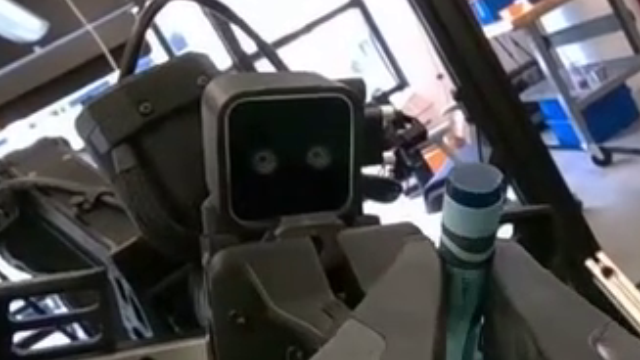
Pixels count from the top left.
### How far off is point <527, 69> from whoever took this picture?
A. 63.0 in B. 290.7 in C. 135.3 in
C

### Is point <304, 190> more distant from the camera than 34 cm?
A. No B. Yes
A

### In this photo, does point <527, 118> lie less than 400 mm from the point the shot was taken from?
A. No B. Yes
A

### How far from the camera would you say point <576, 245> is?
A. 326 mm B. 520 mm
B

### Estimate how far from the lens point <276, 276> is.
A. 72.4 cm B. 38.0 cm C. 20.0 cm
C

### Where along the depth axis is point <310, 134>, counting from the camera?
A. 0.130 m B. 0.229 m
B

